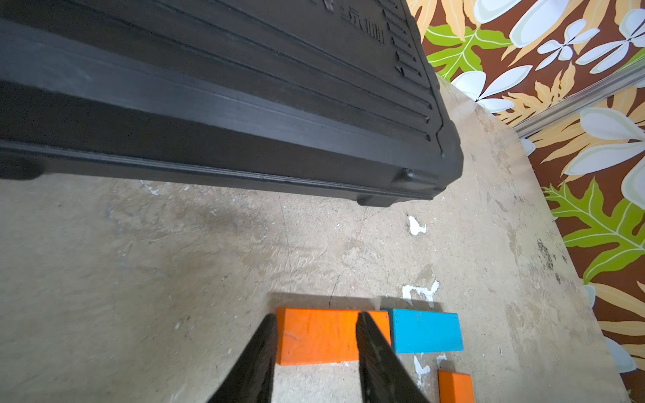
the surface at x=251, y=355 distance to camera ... 71 millimetres.
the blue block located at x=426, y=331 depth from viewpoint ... 192 millimetres.
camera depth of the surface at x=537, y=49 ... 481 millimetres.
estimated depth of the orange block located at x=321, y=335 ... 146 millimetres.
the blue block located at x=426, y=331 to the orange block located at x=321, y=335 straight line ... 104 millimetres.
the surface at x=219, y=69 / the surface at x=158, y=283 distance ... 109 millimetres.
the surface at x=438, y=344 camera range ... 195 millimetres.
